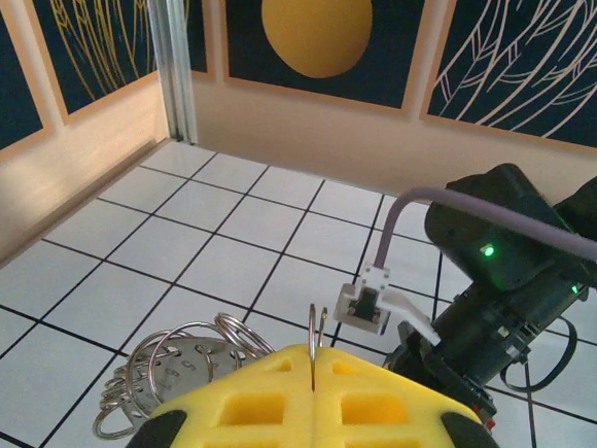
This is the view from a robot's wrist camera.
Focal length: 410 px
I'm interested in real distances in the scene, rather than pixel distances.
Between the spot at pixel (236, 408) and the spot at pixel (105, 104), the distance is 25.8 inches.
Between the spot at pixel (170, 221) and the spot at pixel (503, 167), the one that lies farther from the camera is the spot at pixel (170, 221).
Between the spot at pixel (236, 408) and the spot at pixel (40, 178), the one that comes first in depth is the spot at pixel (236, 408).
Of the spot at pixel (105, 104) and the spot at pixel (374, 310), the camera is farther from the spot at pixel (105, 104).
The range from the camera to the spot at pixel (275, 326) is 17.7 inches.
